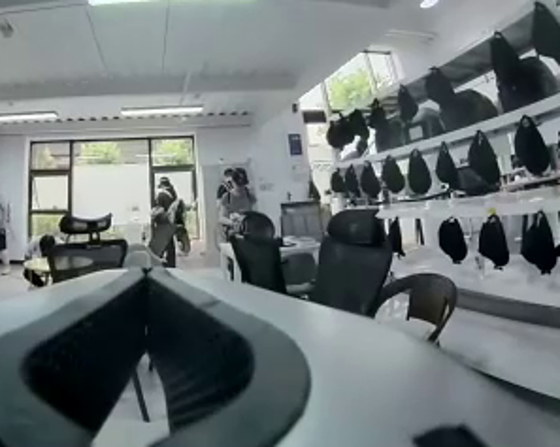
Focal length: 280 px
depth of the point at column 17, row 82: 2.18 m.
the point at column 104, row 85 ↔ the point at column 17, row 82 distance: 1.21 m.
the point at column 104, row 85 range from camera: 2.80 m.
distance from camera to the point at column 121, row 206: 4.24 m.
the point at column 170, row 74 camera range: 3.09 m.
